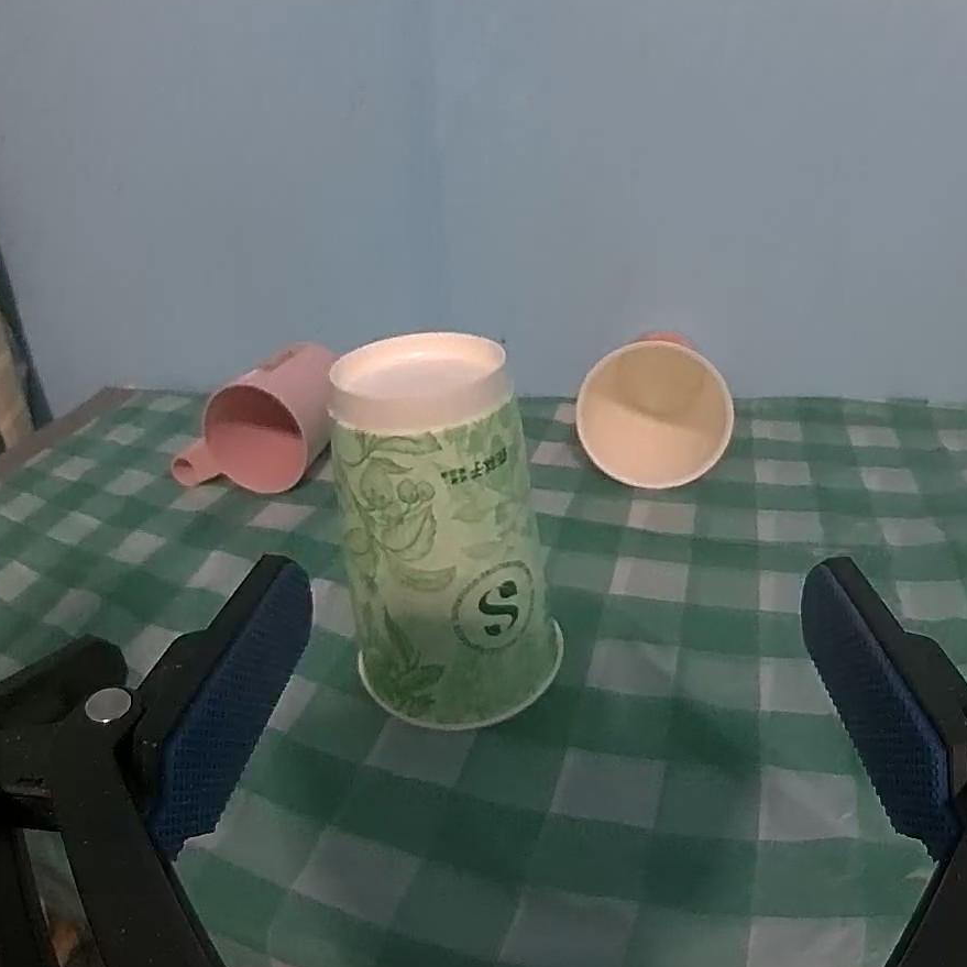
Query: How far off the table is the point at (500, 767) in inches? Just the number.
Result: 0
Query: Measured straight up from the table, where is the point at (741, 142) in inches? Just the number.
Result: 7
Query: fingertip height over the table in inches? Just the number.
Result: 5
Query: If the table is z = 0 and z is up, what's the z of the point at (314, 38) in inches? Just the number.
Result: 11
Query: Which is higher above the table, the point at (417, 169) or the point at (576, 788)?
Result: point at (417, 169)
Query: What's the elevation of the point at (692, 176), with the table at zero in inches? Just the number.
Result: 6
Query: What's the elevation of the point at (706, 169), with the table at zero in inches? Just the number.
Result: 7
